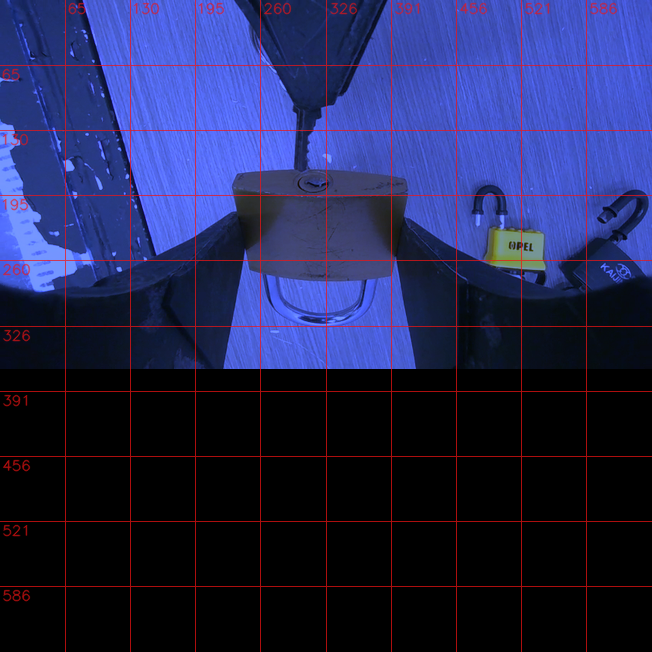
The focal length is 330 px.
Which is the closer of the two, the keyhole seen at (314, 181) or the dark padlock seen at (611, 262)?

The keyhole

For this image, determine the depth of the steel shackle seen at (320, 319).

178 millimeters

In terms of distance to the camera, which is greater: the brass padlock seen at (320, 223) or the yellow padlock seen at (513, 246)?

The yellow padlock

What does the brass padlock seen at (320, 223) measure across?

65 millimeters

